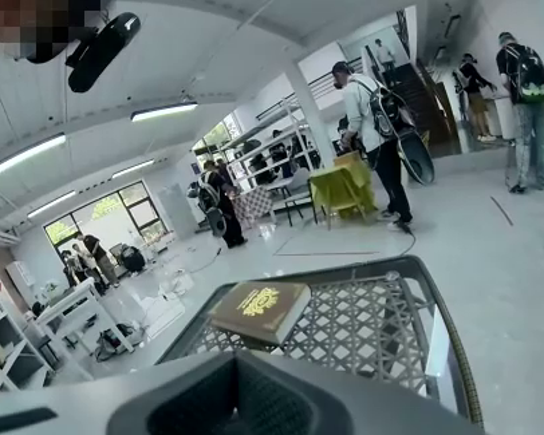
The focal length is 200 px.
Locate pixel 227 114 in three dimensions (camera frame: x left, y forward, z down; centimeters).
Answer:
(105.2, 490.0, -264.3)

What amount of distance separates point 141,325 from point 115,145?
355.8 centimetres

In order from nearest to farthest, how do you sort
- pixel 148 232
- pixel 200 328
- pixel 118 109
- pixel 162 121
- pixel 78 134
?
1. pixel 200 328
2. pixel 78 134
3. pixel 118 109
4. pixel 162 121
5. pixel 148 232

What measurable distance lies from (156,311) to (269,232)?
2.09 meters

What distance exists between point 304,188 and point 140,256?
165.48 inches

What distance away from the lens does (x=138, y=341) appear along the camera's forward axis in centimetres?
146.5

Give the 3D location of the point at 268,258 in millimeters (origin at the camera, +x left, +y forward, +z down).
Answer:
(33, 2376, 490)

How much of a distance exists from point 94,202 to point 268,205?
4455mm

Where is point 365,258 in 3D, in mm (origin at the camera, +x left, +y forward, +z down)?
(-795, 1665, 330)

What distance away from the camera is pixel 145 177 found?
4711mm

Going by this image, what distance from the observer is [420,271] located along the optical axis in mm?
408

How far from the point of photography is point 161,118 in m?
3.47

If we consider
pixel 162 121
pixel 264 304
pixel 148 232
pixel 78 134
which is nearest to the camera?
pixel 264 304

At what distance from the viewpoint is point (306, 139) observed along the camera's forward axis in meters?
3.65

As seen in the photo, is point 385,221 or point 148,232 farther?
point 148,232

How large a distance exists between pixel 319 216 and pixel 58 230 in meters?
6.15

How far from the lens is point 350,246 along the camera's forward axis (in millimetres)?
1941

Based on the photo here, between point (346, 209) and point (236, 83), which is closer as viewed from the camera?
point (346, 209)

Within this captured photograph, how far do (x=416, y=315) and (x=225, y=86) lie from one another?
452.0 centimetres

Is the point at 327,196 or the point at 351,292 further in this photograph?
the point at 327,196

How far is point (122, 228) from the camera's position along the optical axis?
173.13 inches

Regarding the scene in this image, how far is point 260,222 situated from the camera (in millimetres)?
4205

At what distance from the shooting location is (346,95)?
1.67 m
